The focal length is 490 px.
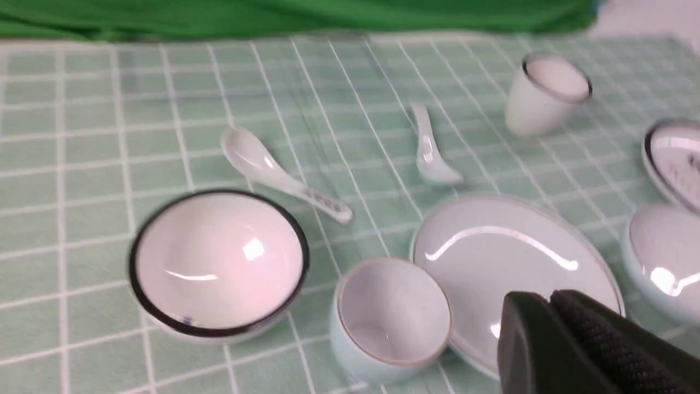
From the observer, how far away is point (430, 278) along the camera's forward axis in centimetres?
32.0

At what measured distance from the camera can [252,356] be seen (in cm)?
33.9

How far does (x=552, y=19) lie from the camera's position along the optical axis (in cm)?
72.8

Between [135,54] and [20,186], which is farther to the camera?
[135,54]

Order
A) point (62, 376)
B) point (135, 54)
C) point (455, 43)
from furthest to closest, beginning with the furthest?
point (455, 43) → point (135, 54) → point (62, 376)

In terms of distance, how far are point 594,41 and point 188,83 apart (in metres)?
0.596

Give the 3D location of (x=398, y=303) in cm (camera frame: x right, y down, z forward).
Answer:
(3.3, 7.1, 34.7)

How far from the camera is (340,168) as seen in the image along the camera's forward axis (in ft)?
1.534

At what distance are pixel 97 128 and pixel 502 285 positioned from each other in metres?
0.378

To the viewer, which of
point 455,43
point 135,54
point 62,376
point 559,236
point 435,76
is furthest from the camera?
point 455,43

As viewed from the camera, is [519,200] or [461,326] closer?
[461,326]

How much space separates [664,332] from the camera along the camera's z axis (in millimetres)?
425

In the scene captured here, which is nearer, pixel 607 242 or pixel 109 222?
pixel 109 222

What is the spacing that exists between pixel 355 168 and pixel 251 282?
6.70 inches

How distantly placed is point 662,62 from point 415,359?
0.700m

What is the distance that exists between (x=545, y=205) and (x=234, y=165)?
304 mm

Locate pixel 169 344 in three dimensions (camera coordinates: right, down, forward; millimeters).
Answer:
(-122, 95, 332)

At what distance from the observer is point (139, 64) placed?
0.504 metres

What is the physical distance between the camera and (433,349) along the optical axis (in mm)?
292

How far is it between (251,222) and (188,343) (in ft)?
0.305

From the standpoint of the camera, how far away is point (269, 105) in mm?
501

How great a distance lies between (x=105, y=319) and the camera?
1.099ft

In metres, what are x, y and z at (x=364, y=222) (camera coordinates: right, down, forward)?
(0.011, 0.017, 0.432)
